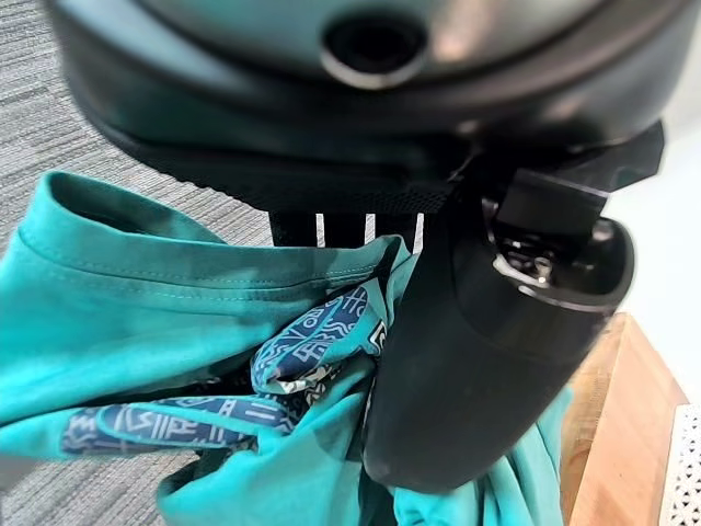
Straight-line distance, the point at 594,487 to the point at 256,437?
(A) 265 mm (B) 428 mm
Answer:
A
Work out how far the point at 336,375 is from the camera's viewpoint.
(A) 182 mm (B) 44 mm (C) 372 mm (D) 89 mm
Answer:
D
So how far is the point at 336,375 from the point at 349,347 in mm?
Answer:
8 mm
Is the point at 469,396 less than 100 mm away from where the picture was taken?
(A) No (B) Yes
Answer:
B
